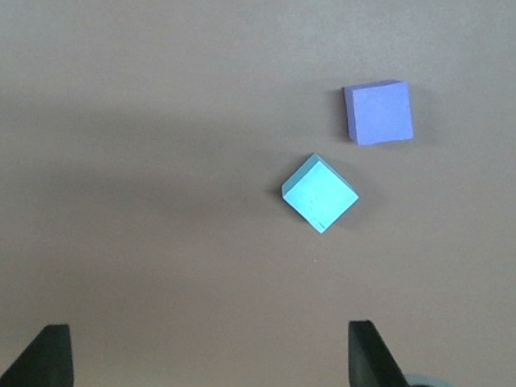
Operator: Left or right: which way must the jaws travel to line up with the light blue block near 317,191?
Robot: right
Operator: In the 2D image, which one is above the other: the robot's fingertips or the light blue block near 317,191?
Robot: the light blue block near 317,191
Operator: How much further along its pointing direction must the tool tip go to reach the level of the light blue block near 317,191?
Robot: about 35.6 centimetres
